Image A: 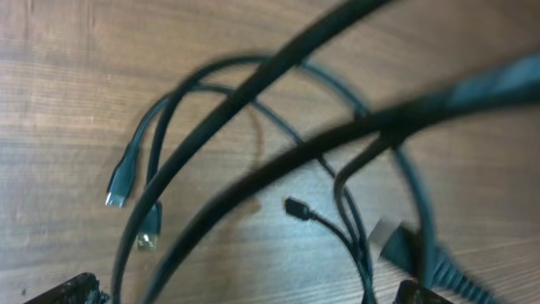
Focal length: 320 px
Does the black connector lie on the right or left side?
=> left
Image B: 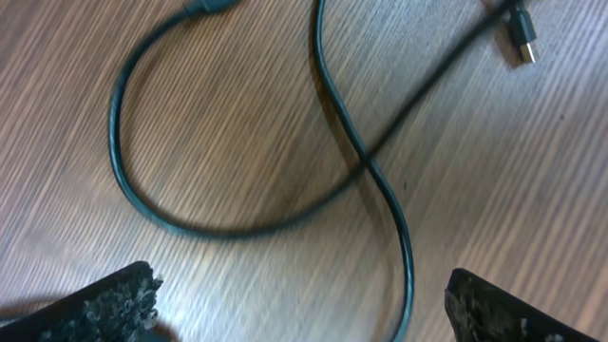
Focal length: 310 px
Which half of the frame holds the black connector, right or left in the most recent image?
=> right
